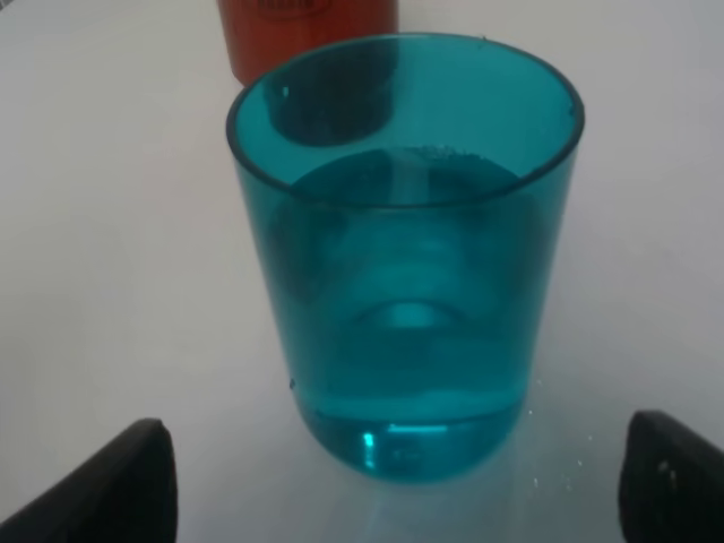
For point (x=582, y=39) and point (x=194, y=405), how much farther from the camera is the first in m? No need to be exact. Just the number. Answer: 0.17
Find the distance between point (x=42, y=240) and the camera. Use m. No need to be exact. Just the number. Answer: 0.28
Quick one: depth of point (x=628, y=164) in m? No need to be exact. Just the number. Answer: 0.29
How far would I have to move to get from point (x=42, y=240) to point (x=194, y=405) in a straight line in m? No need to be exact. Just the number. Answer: 0.11
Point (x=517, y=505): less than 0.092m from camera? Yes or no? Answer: no
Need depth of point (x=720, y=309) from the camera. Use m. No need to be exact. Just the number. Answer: 0.23
